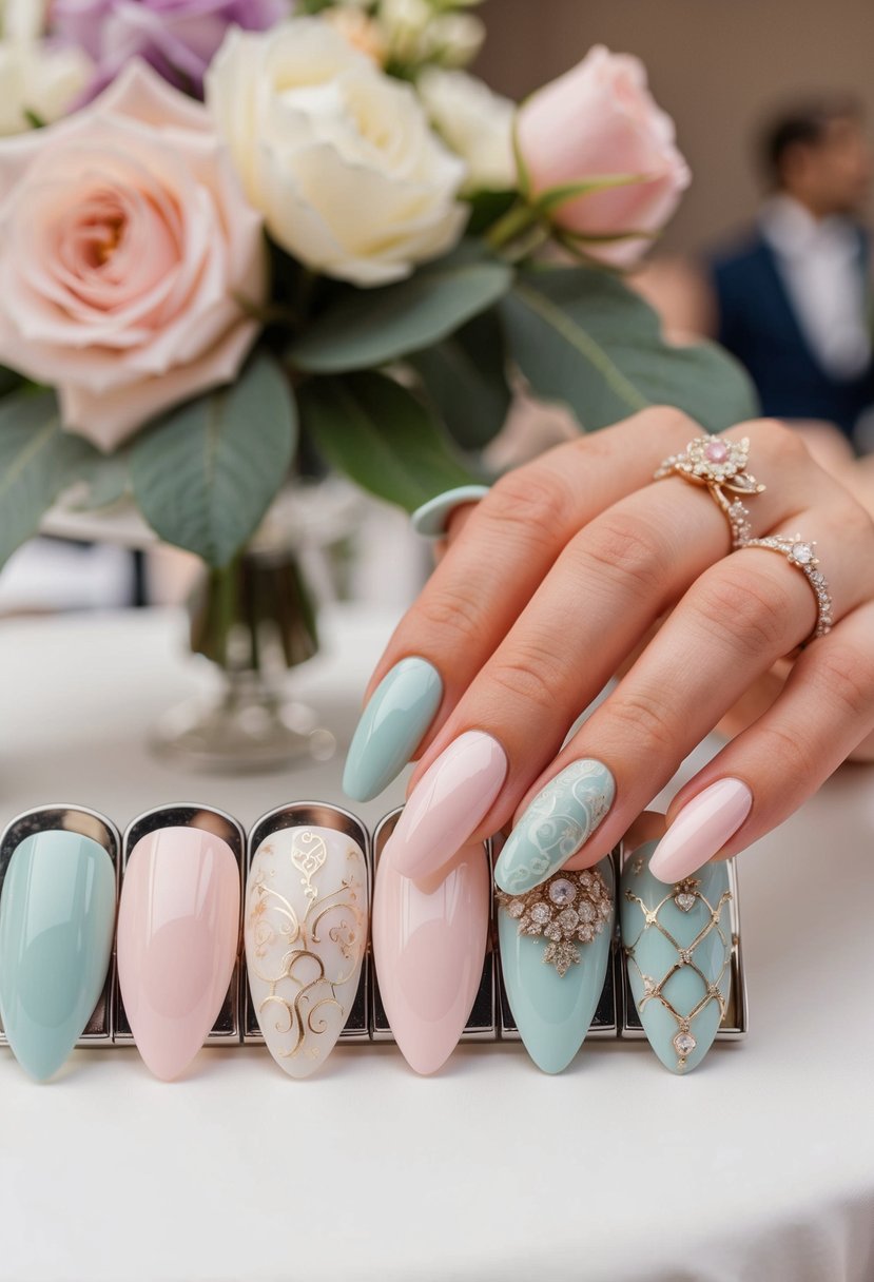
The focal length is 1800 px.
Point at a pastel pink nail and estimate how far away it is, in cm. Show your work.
Position in the image: (177, 941)
Edge pixels: (164, 1080), (188, 829)
Size in the image = √((188 - 164)² + (1080 - 829)²) = 252 px
Physical size ≈ 3.5 cm
Depth = focal length × physical size / size in the image = 1800 × 3.5 / 252 = 25.0 cm
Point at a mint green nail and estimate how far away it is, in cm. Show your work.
Position in the image: (677, 956)
Edge pixels: (656, 841), (687, 1072)
Size in the image = √((687 - 656)² + (1072 - 841)²) = 233 px
Physical size ≈ 3.3 cm
Depth = focal length × physical size / size in the image = 1800 × 3.3 / 233 = 25.5 cm
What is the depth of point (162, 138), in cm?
32.4
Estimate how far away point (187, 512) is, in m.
0.312
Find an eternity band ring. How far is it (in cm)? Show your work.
Position in the image: (718, 479)
Edge pixels: (690, 441), (751, 535)
Size in the image = √((751 - 690)² + (535 - 441)²) = 112 px
Physical size ≈ 1.8 cm
Depth = focal length × physical size / size in the image = 1800 × 1.8 / 112 = 28.9 cm
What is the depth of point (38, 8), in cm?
37.4
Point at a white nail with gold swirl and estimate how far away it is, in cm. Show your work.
Position in the image: (305, 941)
Edge pixels: (297, 1074), (310, 829)
Size in the image = √((310 - 297)² + (1074 - 829)²) = 245 px
Physical size ≈ 3.5 cm
Depth = focal length × physical size / size in the image = 1800 × 3.5 / 245 = 25.7 cm
